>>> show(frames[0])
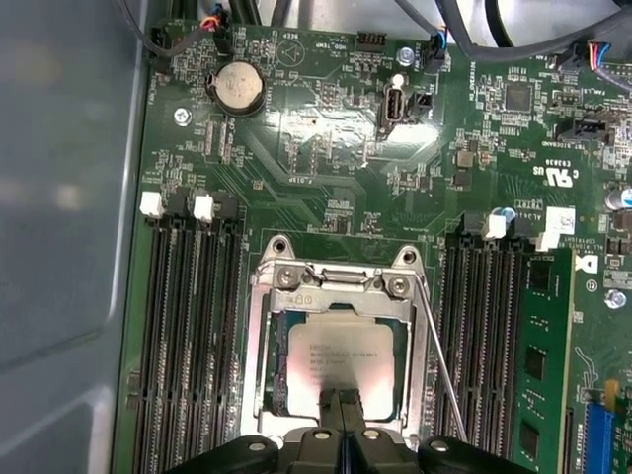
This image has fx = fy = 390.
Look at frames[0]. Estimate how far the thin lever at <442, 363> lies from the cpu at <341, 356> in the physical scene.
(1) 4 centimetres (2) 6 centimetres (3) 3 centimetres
(1) 4 centimetres

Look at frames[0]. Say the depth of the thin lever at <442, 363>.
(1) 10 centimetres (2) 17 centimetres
(2) 17 centimetres

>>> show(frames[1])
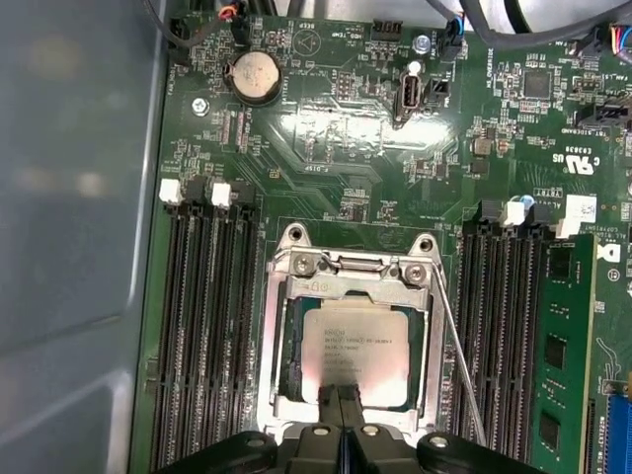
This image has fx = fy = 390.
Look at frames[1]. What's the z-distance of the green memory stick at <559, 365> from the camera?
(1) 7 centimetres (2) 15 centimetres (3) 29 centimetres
(2) 15 centimetres

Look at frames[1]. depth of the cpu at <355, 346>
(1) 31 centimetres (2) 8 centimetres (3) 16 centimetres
(3) 16 centimetres

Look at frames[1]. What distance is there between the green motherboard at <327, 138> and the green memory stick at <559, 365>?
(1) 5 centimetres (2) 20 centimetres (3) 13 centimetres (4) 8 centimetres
(3) 13 centimetres

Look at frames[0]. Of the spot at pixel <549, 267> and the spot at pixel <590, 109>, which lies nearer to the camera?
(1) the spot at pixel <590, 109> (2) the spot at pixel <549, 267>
(2) the spot at pixel <549, 267>

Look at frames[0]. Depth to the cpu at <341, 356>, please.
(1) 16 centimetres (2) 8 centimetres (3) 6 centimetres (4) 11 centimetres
(1) 16 centimetres

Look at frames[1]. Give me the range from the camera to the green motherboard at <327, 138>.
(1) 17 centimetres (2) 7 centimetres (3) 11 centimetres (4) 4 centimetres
(1) 17 centimetres

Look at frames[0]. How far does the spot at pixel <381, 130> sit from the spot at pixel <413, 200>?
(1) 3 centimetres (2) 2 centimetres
(1) 3 centimetres

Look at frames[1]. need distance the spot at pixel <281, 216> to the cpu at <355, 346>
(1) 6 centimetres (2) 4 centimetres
(1) 6 centimetres

